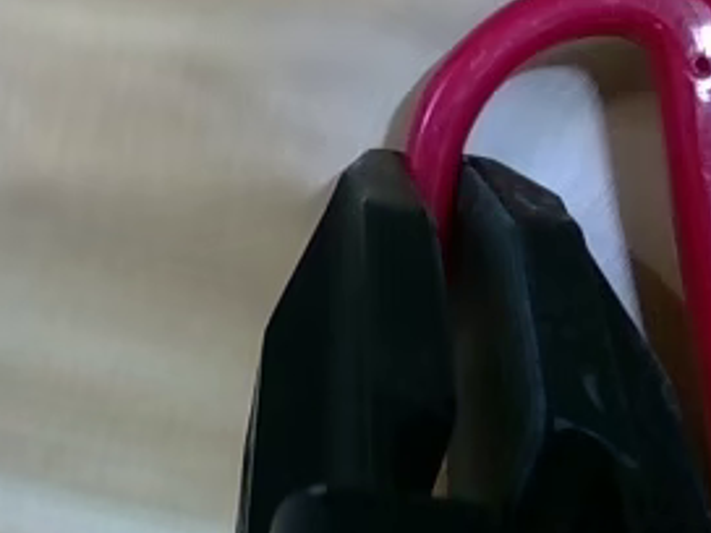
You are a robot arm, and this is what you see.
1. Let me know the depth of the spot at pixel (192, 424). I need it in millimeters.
126 mm
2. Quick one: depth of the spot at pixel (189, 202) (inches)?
5.0 in
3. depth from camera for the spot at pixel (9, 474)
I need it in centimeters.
12.8 cm
